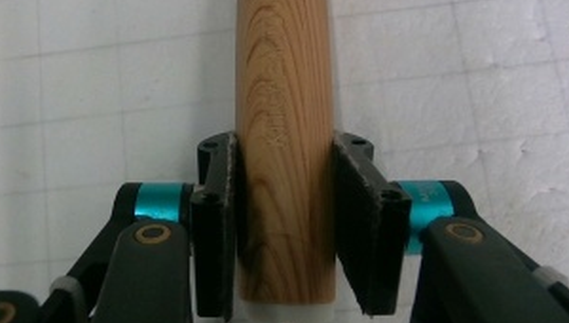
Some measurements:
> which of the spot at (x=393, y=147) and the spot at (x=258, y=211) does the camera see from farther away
The spot at (x=393, y=147)
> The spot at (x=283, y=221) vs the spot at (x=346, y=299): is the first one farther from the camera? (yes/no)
No
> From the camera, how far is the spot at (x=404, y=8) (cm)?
11.8 cm
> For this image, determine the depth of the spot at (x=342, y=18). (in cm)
11.7 cm
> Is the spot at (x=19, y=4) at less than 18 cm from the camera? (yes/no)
Yes
